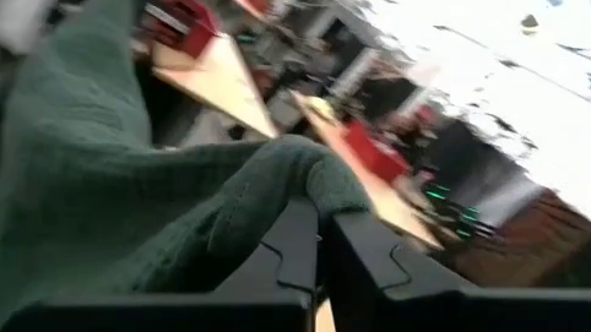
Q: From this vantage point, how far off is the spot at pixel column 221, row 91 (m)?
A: ~2.22 meters.
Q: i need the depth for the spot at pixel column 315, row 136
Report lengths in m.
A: ~3.84 meters.
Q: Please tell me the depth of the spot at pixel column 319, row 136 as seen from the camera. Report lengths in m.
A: ~3.48 meters.
